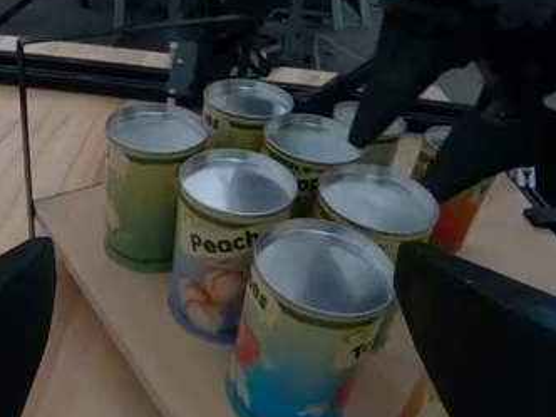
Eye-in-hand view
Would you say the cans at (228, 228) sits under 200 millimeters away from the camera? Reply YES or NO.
NO
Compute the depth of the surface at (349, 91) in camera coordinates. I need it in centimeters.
72.8 centimeters.
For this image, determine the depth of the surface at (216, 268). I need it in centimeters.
30.9 centimeters or so.
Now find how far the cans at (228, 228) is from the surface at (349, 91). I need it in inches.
18.9 inches
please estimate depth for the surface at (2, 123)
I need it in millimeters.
About 578 millimeters.
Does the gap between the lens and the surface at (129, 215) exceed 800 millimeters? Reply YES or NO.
NO
